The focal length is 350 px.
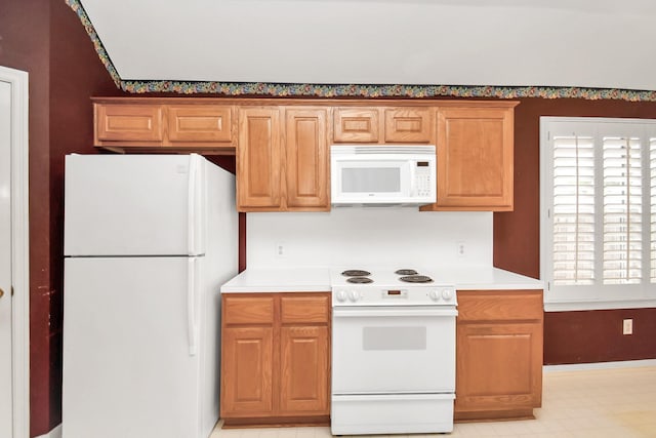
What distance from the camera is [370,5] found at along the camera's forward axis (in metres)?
2.35

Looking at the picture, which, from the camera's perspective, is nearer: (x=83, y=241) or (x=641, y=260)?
(x=83, y=241)

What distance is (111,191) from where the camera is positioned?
190cm

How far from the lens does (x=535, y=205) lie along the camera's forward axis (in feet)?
9.62

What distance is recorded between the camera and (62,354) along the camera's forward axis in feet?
6.91

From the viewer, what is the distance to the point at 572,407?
2.45 meters

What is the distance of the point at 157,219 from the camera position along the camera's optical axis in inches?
75.1

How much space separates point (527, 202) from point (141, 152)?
3166 mm

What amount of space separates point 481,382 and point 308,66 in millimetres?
2553

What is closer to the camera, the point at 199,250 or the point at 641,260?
the point at 199,250

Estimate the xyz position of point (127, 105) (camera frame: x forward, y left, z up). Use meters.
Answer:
(2.44, 1.41, 0.80)

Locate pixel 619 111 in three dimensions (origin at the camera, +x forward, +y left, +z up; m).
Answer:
(3.01, -2.53, 0.93)

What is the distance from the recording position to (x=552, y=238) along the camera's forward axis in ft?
9.50

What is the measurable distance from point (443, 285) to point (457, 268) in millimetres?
747

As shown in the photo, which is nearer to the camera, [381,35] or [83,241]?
[83,241]

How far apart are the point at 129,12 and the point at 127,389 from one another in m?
2.38

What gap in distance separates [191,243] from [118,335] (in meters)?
0.65

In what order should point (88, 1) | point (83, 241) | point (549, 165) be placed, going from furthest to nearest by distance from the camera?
point (549, 165) → point (88, 1) → point (83, 241)

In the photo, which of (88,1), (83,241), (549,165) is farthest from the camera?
(549,165)

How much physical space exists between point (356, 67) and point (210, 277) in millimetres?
1907

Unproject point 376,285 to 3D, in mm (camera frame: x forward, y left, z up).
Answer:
(2143, -301, -411)

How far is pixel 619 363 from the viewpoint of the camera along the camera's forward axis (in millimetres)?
3035

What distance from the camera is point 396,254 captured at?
2.88m
